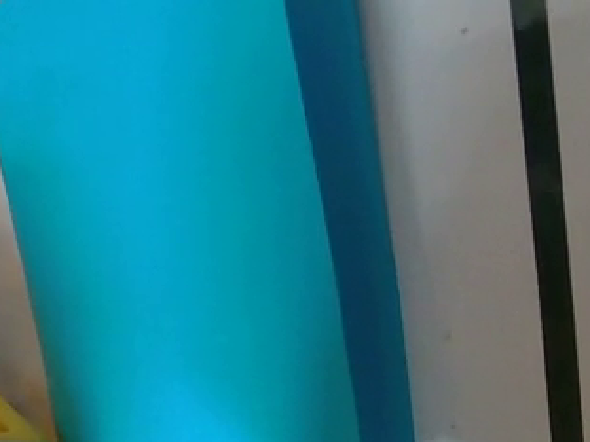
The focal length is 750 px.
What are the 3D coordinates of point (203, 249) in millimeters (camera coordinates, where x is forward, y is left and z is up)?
(115, 14, -5)

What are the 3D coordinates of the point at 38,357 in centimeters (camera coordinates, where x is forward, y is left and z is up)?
(17.1, 5.9, -3.2)

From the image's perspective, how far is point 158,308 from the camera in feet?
0.416

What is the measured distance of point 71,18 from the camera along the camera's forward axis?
130mm

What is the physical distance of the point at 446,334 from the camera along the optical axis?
9.0 centimetres

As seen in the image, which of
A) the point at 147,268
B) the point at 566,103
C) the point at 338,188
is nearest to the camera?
the point at 566,103

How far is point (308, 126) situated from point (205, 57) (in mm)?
20

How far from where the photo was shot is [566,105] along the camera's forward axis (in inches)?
2.99

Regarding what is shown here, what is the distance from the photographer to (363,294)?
97 millimetres

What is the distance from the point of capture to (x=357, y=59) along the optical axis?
92 mm

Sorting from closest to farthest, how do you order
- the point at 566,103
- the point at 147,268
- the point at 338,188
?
the point at 566,103 < the point at 338,188 < the point at 147,268

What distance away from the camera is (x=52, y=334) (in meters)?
0.157

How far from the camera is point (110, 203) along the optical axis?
0.430 feet

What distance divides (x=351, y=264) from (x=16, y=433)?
95 millimetres

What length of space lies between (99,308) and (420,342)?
0.233 feet

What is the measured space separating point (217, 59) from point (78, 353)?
0.242 feet

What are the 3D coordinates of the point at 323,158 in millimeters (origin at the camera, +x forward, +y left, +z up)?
(98, -4, 8)

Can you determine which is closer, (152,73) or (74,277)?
(152,73)

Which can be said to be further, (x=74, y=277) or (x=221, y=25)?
(x=74, y=277)

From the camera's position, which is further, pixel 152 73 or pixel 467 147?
pixel 152 73

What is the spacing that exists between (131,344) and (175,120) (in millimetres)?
44

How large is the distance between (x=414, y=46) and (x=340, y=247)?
27mm

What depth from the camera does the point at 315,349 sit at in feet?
0.333
